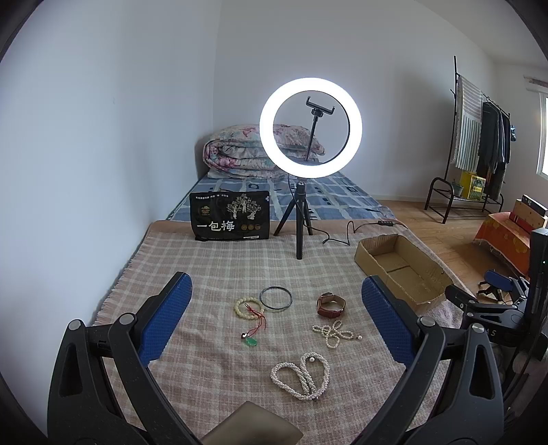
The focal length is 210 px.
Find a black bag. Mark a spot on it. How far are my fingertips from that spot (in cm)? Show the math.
Where the fingertips would meet: pixel (274, 270), depth ≈ 13.1 cm
Black bag: pixel (221, 215), depth ≈ 59.9 cm
Ahead = object depth − fingertip depth = 59.9 − 13.1 = 46.8 cm
Right of the fingertips ≈ -15.3 cm
Down from the fingertips ≈ -3.6 cm
Straight-line distance = √(ahead² + right² + down²) = √(46.8² + (-15.3)² + (-3.6)²) = 49.4 cm
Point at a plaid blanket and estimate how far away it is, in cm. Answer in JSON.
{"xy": [206, 371], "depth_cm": 26.0}
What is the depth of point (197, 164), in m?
1.221
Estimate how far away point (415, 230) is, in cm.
140.4
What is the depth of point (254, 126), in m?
1.237
